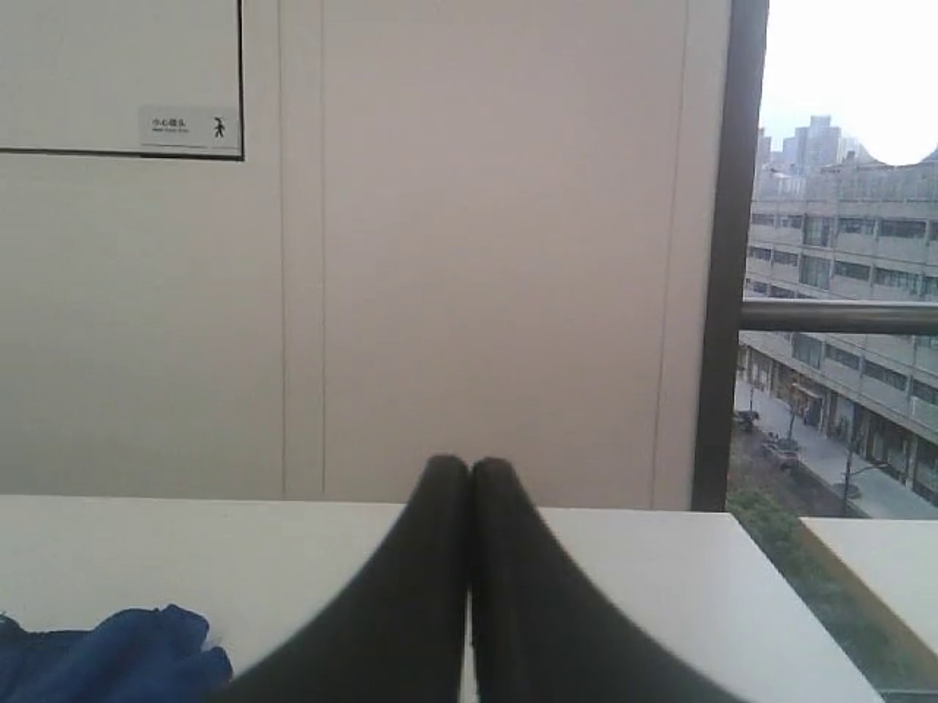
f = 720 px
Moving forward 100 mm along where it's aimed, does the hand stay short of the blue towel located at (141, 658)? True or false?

true

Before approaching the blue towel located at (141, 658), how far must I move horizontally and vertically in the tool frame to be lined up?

Go 20.3 cm left and 29.0 cm down.

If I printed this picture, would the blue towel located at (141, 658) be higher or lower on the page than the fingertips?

The blue towel located at (141, 658) is lower in the picture.

